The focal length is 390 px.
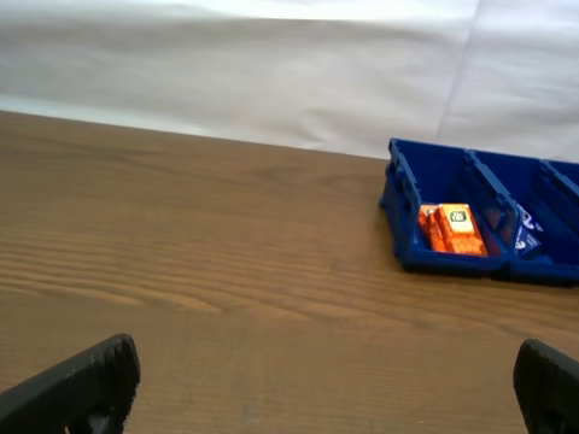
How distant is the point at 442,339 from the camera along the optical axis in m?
0.317

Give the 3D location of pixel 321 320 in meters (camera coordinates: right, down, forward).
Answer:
(0.027, 0.086, 0.325)

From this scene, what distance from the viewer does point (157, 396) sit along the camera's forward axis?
0.847 ft

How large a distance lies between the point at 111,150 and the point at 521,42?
0.578 m

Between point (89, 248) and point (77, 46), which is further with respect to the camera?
point (77, 46)

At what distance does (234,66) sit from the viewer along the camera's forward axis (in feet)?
1.838

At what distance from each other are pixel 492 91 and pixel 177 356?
1.757 ft

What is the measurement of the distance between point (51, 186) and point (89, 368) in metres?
0.439

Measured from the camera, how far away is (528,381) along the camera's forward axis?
0.267 ft

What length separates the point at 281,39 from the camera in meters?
0.534

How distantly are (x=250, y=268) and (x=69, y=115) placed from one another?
43.7cm

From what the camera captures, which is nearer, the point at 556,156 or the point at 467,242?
the point at 467,242

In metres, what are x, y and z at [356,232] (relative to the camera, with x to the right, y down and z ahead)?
(0.077, 0.017, 0.439)

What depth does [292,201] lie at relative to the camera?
48.1cm

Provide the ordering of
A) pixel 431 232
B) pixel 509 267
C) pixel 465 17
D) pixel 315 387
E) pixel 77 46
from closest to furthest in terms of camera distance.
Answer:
pixel 315 387
pixel 509 267
pixel 431 232
pixel 465 17
pixel 77 46

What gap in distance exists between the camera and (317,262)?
0.387m

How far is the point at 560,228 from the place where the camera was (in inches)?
16.15
